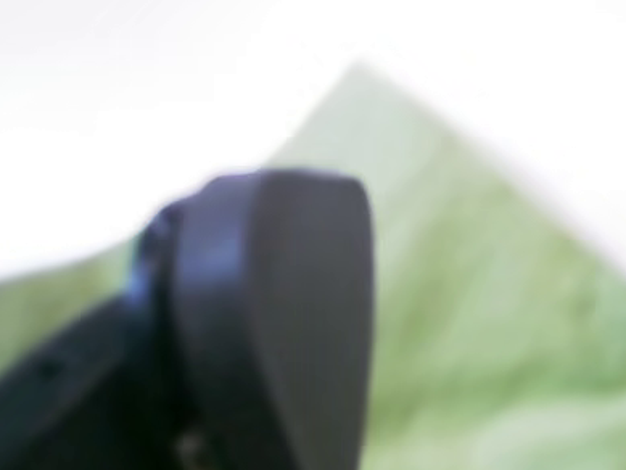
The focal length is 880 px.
Between the surface at <15, 274> and the surface at <29, 189>, what's the distance (inches)? Leave out the unit. -> 0.8
What distance is the surface at <29, 189> from the camera at (inches)? Leave out the unit. -> 8.9
What distance separates the surface at <407, 308> from the camera (inches)? Leave out the unit. -> 7.4
Distance between the surface at <613, 467> and the surface at <407, 308> please
Give it in inches. Leave out the unit. -> 2.1
distance from camera to the surface at <613, 467> (inches)? Leave out the unit. -> 6.5
